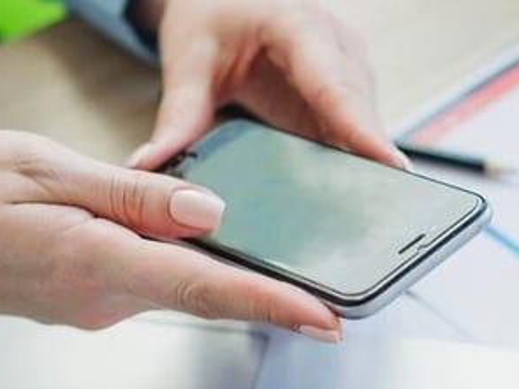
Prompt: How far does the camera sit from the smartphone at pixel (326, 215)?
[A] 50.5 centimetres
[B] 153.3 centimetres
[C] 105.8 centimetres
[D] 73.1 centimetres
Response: D

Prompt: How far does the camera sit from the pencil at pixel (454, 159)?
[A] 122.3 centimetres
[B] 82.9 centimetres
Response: B

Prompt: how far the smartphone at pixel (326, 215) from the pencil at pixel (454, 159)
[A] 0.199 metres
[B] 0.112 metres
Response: B

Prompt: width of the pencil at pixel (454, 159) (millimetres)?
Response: 6 millimetres

